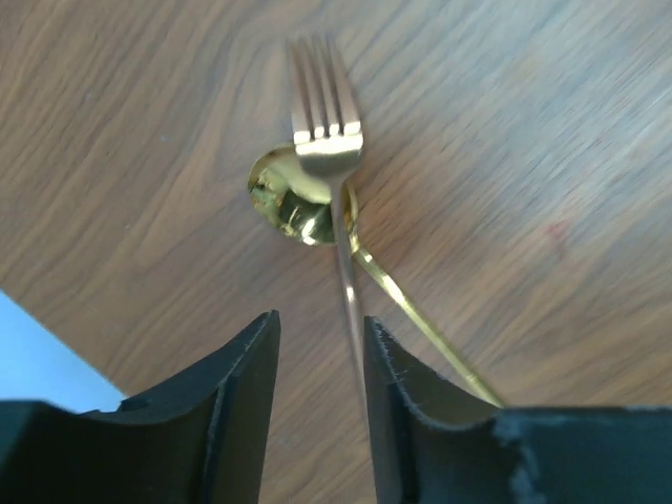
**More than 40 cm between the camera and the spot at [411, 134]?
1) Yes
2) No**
2

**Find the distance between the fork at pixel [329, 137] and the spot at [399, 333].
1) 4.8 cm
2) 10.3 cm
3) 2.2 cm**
2

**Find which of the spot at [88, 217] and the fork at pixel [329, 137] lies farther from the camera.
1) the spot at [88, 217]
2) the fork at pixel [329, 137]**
1

